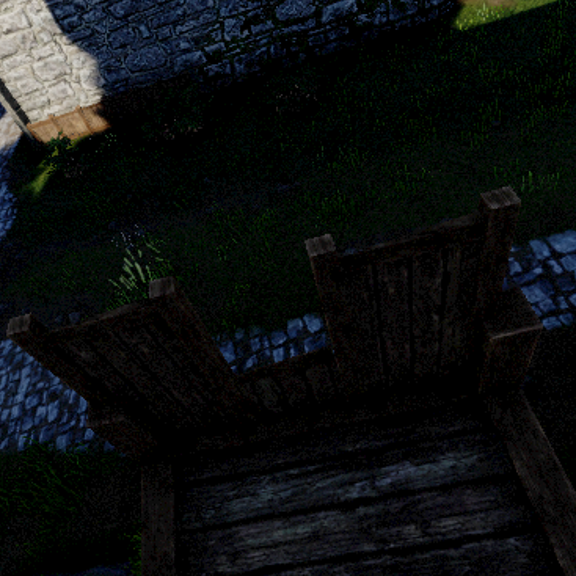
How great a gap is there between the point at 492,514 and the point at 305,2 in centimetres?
1512

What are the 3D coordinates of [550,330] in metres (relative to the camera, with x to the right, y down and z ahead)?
(3.41, 0.51, 7.42)

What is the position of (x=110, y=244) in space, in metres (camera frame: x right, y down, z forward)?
(-4.82, -1.20, 12.90)

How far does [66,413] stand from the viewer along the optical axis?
974 cm

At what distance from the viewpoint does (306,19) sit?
1545 centimetres

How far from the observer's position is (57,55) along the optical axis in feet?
47.4

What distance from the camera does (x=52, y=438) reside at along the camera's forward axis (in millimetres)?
9522

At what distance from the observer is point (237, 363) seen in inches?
350

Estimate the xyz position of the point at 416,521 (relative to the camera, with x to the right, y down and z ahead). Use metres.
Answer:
(0.92, 1.74, 4.17)

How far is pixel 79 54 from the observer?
14616 mm

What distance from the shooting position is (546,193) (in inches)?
371

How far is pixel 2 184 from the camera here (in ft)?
53.1

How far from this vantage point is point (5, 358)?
1130 centimetres

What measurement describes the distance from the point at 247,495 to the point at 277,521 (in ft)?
1.06
